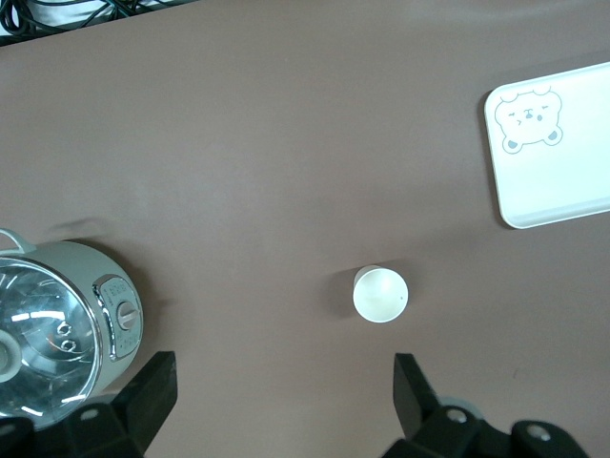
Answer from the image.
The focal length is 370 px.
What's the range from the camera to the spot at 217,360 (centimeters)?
62.0
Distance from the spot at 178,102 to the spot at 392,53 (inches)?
13.4
